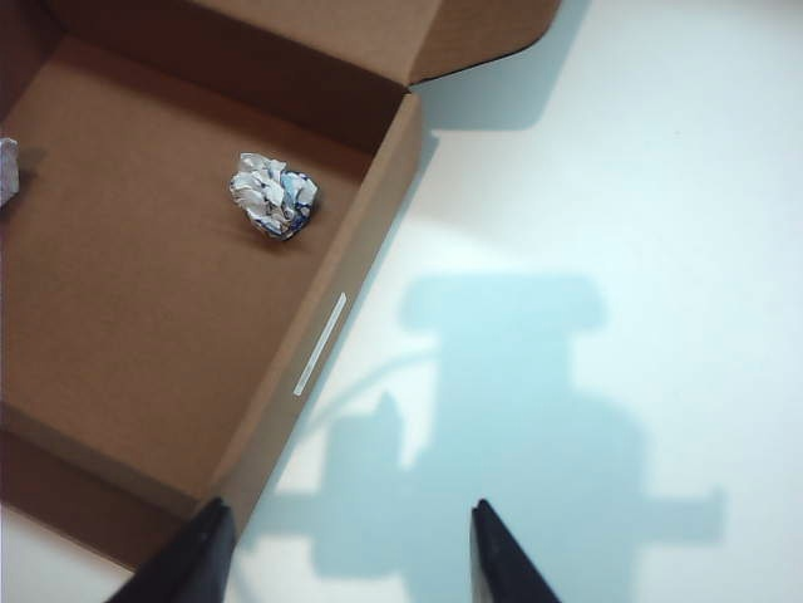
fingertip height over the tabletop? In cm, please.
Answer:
14.9 centimeters.
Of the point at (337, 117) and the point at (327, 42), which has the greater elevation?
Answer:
The point at (327, 42).
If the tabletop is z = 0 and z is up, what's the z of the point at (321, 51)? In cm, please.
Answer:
5.9 centimeters.
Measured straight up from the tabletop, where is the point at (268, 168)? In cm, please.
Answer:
2.8 centimeters.
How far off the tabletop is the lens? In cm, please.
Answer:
25.0 centimeters.
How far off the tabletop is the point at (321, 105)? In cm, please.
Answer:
2.5 centimeters.
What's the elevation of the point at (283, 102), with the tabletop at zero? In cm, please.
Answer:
1.6 centimeters.
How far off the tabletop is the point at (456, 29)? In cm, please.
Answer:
7.1 centimeters.
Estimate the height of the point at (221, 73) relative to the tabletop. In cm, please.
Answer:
1.8 centimeters.
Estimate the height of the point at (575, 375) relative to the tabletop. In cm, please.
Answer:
0.0 centimeters.
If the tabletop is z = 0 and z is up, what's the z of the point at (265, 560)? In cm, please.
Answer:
0.0 centimeters.
